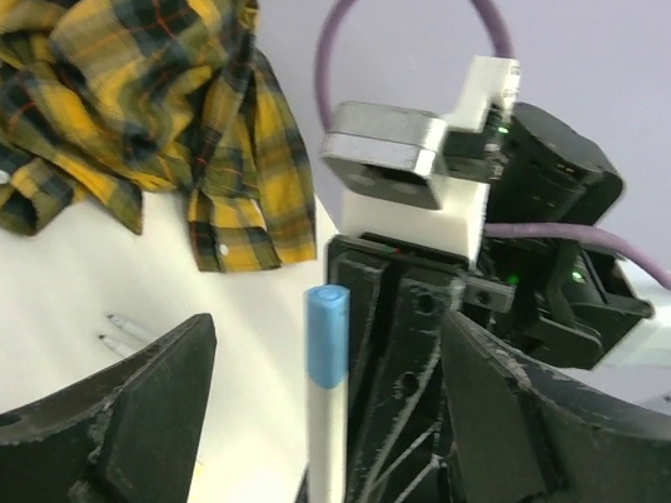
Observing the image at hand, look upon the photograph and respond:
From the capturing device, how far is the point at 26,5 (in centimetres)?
41.0

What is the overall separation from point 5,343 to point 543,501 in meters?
0.359

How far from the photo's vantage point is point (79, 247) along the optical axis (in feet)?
1.326

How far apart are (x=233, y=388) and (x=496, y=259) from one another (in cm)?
29.4

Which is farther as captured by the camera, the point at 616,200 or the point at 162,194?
the point at 162,194

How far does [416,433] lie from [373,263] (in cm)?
7.3

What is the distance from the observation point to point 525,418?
0.255 feet

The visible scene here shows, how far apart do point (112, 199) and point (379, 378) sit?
0.346 m

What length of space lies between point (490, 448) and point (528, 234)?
16.7 cm

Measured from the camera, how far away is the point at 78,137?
40.6cm

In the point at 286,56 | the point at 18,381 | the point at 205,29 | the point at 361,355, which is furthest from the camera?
the point at 286,56

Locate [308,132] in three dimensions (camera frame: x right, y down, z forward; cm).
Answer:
(-4.7, -20.6, 84.6)

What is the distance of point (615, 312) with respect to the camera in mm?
274

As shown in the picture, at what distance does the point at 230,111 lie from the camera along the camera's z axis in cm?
54.8

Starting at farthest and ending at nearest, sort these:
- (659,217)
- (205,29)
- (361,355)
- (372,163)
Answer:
(659,217) → (205,29) → (361,355) → (372,163)

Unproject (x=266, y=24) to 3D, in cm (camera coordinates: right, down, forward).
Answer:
(-11.9, -38.8, 83.4)

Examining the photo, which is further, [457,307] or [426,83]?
[426,83]

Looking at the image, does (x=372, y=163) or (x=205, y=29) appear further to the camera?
(x=205, y=29)

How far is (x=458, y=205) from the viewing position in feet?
0.581

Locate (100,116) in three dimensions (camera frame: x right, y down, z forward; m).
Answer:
(-0.194, -0.111, 0.402)

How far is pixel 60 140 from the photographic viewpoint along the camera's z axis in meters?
0.407

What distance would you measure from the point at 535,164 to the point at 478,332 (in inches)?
5.34

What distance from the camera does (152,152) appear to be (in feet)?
1.478
